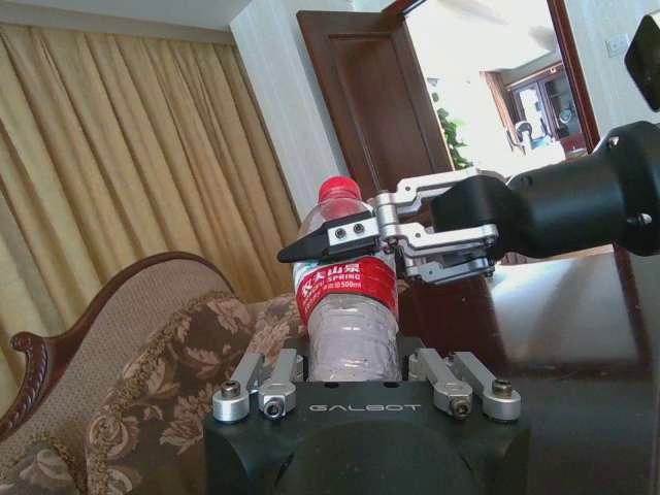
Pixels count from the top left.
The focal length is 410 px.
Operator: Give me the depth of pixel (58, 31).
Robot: 2113mm
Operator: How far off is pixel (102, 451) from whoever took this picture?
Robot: 1190mm
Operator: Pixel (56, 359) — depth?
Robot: 1403mm
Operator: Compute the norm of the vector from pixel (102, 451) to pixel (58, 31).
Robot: 2116mm
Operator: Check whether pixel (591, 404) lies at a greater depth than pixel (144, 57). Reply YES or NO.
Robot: NO
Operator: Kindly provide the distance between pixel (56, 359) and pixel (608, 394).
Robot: 1616mm
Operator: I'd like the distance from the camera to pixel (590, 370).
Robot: 388mm
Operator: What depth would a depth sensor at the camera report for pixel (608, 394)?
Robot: 348mm
